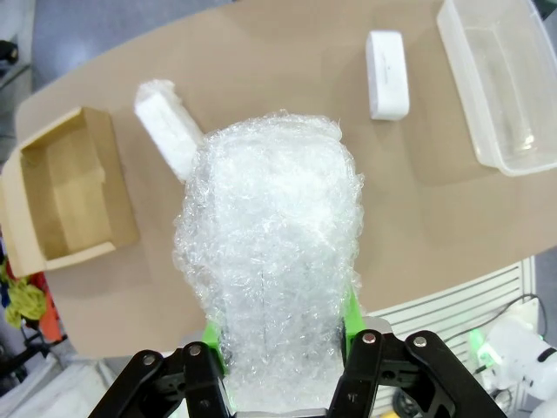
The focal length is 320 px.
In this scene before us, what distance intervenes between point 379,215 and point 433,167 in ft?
0.421

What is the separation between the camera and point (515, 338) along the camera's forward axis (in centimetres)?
56.8

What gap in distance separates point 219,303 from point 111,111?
54.9 centimetres

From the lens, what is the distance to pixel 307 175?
101 mm

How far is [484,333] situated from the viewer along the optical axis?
2.128 feet

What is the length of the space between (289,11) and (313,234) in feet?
1.703

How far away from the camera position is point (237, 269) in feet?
0.343

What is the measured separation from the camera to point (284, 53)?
0.486 metres

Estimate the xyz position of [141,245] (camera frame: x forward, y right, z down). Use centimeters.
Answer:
(53.6, -25.5, 5.5)

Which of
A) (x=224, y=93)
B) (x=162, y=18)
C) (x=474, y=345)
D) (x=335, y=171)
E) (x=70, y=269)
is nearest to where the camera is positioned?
(x=335, y=171)

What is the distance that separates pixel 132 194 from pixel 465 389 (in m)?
0.564

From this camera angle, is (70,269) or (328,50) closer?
(328,50)

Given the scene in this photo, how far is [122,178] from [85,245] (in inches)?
6.21

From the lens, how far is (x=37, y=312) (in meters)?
1.309

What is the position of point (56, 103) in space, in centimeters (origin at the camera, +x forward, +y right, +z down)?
(51.5, -47.4, -23.4)

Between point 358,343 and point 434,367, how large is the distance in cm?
2.8

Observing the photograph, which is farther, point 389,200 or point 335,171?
point 389,200

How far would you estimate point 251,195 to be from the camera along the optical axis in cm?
10.0

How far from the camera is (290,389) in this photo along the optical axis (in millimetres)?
123

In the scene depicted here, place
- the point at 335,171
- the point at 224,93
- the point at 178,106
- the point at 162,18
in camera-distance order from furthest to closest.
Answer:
the point at 162,18 > the point at 224,93 > the point at 178,106 > the point at 335,171

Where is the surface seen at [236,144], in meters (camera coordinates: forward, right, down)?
(0.102, -0.015, -0.023)

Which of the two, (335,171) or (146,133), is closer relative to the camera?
(335,171)

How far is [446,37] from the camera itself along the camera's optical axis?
437mm
